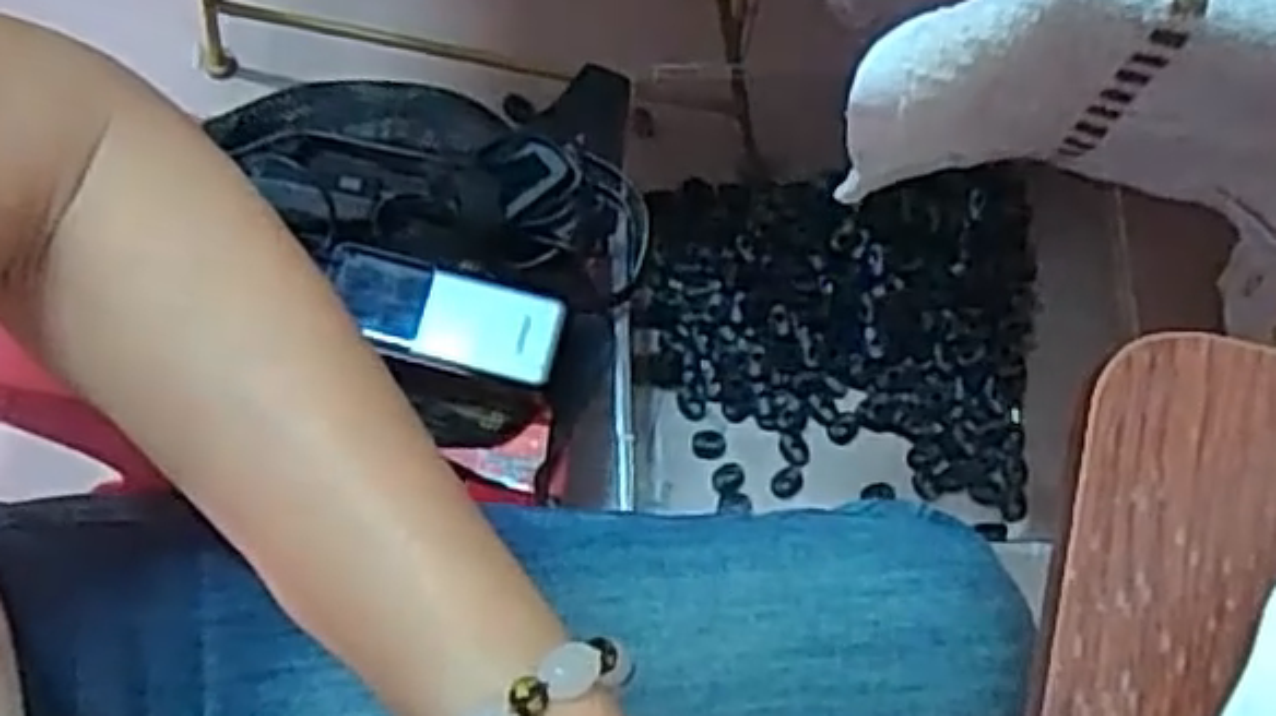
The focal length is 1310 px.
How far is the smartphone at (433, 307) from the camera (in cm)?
69.2
